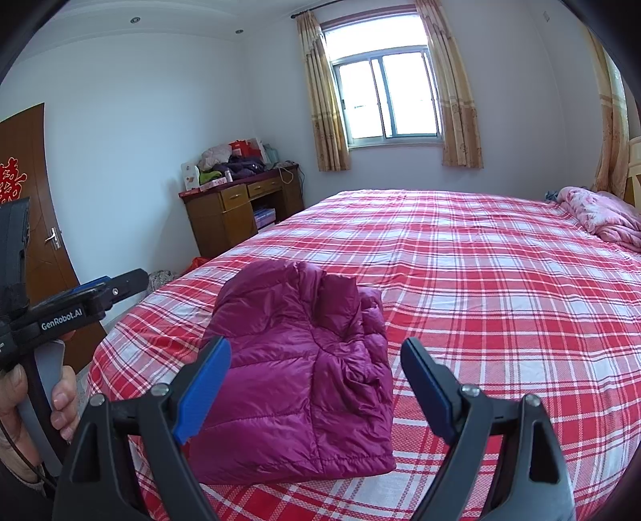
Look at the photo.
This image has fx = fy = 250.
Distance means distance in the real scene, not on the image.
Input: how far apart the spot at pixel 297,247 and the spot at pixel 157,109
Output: Approximately 218 cm
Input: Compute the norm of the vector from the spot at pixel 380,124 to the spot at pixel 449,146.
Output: Approximately 73 cm
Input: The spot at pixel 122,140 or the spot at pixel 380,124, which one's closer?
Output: The spot at pixel 122,140
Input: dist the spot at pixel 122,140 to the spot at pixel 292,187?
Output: Approximately 183 cm
